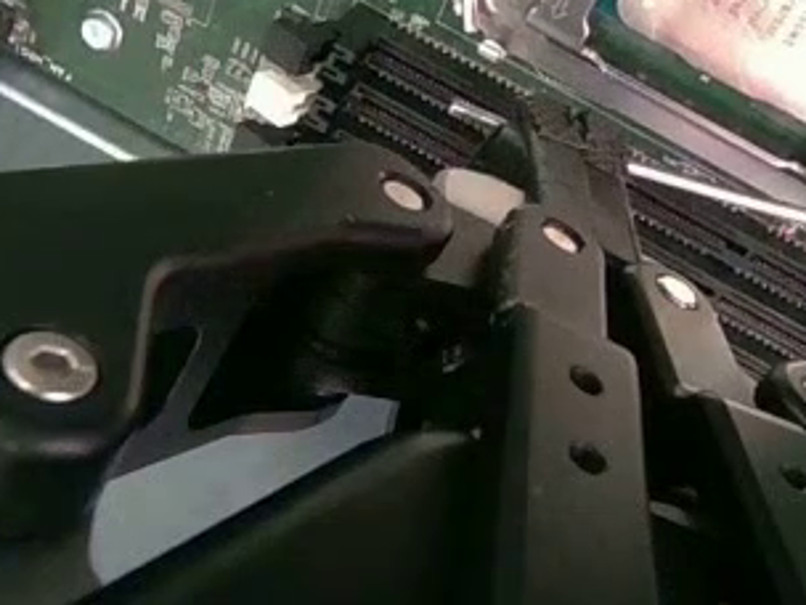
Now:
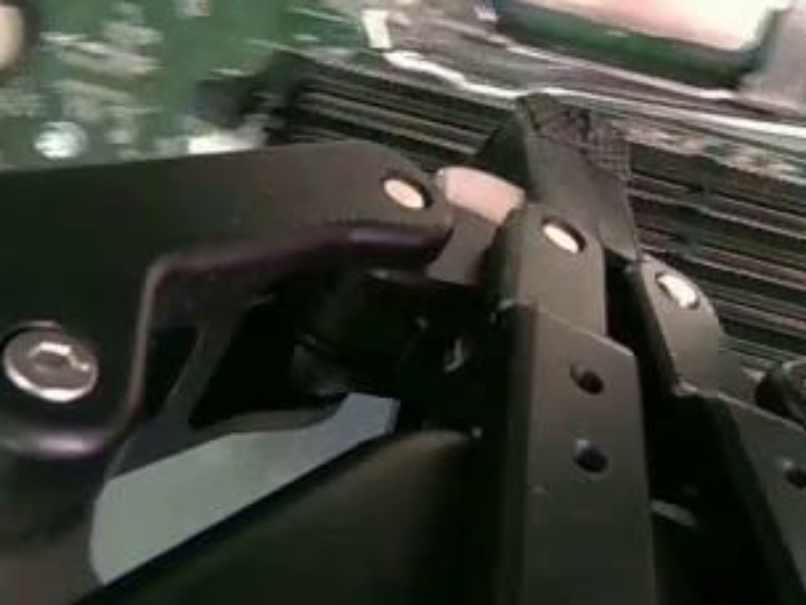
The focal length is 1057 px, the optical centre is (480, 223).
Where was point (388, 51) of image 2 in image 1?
[472, 36]
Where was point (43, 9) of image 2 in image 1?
out of view
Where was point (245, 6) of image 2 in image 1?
out of view
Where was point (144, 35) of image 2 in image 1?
out of view
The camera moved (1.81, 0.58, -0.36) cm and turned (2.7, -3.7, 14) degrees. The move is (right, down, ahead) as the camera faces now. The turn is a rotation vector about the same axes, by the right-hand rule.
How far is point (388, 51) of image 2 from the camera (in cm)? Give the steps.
In image 1: (472, 36)
Lens distortion: small
Without the rotation = (472, 36) rotated by (-2.7, 3.7, -14) degrees = (501, 86)
Parallax in x = 501 - 388 = 113 px
Pixels from centre = 501 - 480 = 21 px
Depth = (focal length * move right - pixels from centre * move ahead) / parallax = (1057 * 1.81 - 21 * (-0.36)) / 113 = (1913.17 - (-7.56)) / 113 = 1920.73 / 113 = 17.0 cm
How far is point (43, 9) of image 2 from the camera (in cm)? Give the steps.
In image 1: out of view, so can't triangulate
Depth by eye ≈ 18.7 cm
